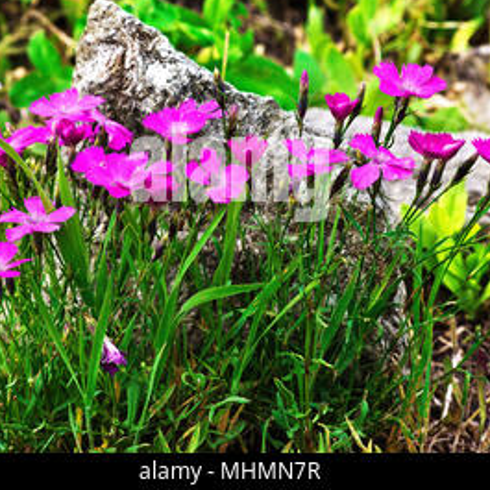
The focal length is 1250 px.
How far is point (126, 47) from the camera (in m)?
0.440
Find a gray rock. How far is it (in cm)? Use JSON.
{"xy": [174, 76], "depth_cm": 42.9}
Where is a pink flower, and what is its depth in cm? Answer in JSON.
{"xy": [182, 121], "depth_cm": 36.2}
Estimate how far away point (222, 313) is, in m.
0.409
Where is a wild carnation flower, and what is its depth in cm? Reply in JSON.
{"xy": [34, 219], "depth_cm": 35.8}
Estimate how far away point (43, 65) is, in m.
0.568
